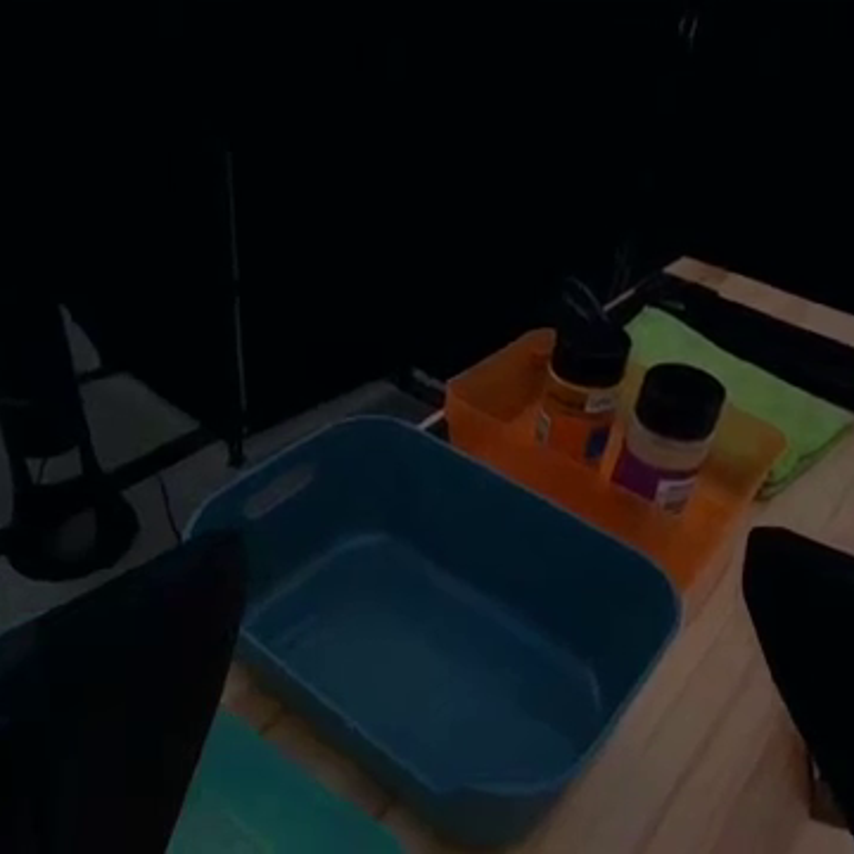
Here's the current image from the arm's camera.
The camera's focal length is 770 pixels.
tool tip to the orange bin at (x=494, y=392): 42 centimeters
tool tip to the blue bin at (x=459, y=629): 32 centimeters
